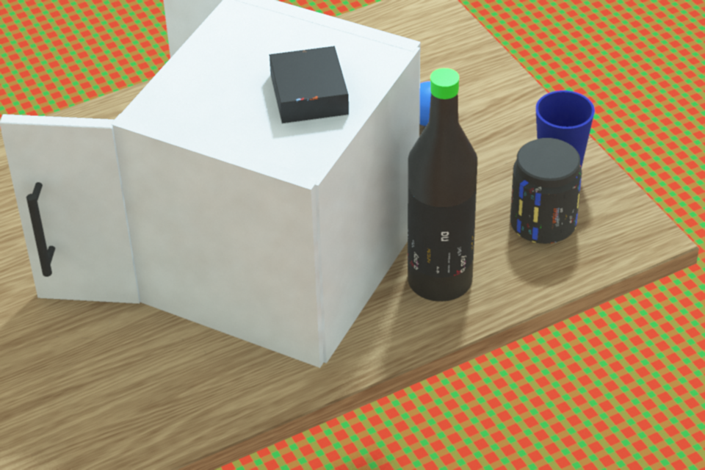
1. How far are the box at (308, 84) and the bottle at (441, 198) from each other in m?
0.20 m.
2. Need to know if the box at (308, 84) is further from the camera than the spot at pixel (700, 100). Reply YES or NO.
NO.
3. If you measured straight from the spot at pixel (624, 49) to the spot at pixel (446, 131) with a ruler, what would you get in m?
1.87 m.
